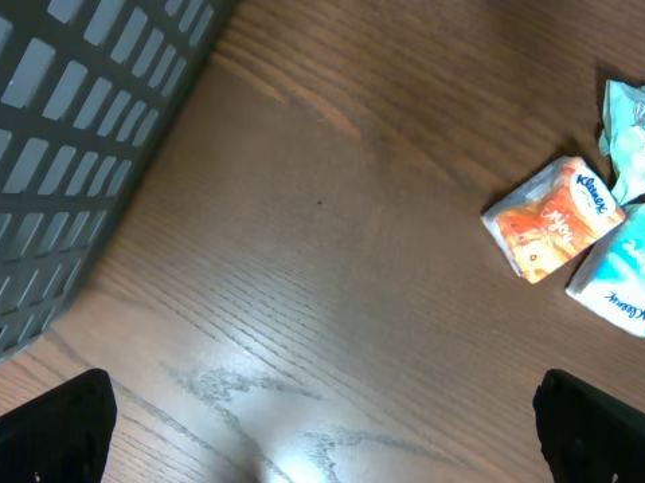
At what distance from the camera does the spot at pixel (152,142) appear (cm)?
29.7 cm.
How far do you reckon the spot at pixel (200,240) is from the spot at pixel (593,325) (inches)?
11.3 in.
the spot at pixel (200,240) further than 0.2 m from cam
Yes.
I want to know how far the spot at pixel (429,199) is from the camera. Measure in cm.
31.0 cm.
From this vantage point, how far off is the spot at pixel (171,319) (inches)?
12.7 in.
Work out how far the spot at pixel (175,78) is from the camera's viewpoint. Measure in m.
0.270 m.
